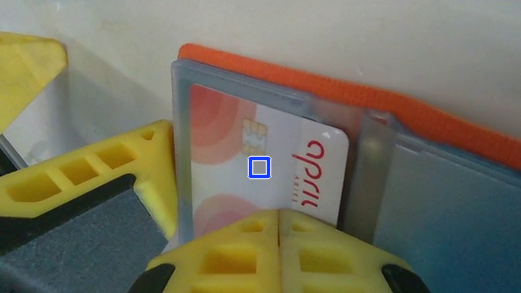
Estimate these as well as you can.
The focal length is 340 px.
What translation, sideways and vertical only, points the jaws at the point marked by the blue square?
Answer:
0.005 m left, then 0.014 m up
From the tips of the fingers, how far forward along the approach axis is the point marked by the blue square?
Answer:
0.008 m
